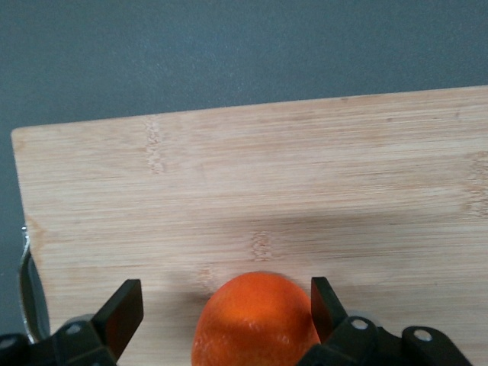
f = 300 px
(1) Would tapping the cutting board at (358,191) from the left move it closer to the middle of the image?
A. yes
B. no
Solution: B
(2) Which side edge, left or right, would the cutting board at (358,191) leave the frame through if it took the shortest horizontal path out?
A. right
B. left
Solution: A
